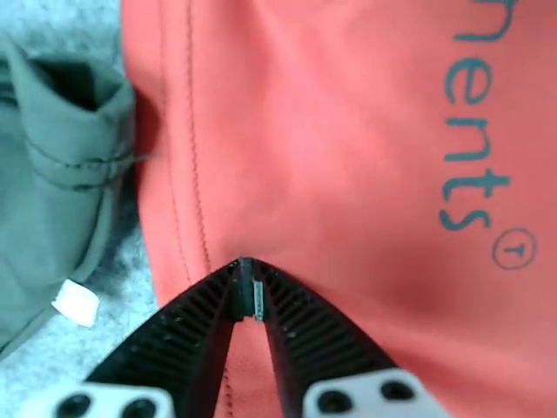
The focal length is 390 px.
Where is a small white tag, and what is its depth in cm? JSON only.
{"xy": [77, 302], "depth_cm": 11.7}
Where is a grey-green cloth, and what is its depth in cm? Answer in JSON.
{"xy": [62, 166], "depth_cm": 8.2}
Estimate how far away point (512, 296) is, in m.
0.121
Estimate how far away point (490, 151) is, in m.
0.109
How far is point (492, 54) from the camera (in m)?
0.102
